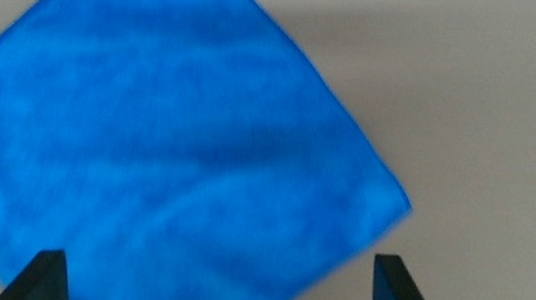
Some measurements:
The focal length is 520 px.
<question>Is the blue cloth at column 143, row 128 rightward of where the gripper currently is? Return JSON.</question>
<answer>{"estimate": false}</answer>
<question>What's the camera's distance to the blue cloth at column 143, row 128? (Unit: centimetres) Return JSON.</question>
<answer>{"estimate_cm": 37.5}</answer>
